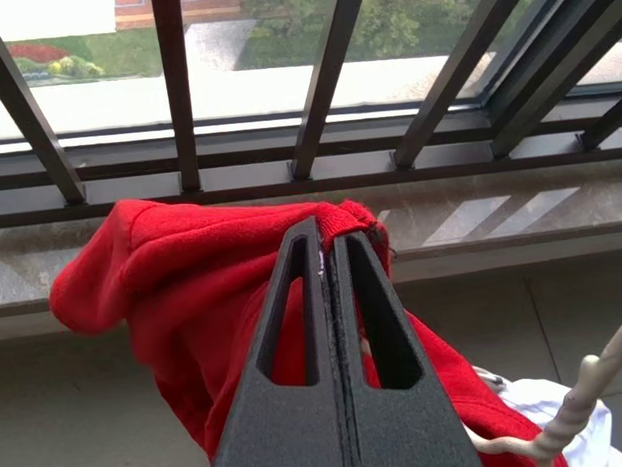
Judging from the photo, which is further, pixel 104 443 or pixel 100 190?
pixel 104 443

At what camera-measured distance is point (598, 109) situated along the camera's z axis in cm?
68.4

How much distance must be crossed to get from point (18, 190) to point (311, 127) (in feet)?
1.165

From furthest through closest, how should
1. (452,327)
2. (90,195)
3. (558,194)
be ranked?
(452,327) → (558,194) → (90,195)

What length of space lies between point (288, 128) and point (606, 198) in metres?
0.459

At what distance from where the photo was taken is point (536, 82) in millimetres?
611

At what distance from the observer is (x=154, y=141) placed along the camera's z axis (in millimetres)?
631

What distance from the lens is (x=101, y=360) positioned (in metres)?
0.819

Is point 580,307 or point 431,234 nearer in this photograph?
point 431,234

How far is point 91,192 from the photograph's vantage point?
1.884 feet

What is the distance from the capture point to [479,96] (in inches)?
27.72

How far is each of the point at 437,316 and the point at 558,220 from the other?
11.93 inches

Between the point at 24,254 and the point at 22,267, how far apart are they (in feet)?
0.053

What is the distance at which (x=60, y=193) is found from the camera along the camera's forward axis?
0.575m

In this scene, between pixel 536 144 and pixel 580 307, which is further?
pixel 580 307

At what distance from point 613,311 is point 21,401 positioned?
42.31 inches

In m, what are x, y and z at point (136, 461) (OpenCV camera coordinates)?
(-0.274, 0.359, 0.771)

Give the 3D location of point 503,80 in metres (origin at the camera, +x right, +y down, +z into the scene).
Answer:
(0.241, -0.191, 0.664)

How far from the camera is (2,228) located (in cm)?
57.7

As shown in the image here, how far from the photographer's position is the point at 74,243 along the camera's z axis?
612mm

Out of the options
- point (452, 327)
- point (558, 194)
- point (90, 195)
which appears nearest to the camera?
point (90, 195)

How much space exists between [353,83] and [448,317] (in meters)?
0.495

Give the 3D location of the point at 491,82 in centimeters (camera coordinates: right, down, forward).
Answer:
(23.3, -19.5, 68.4)
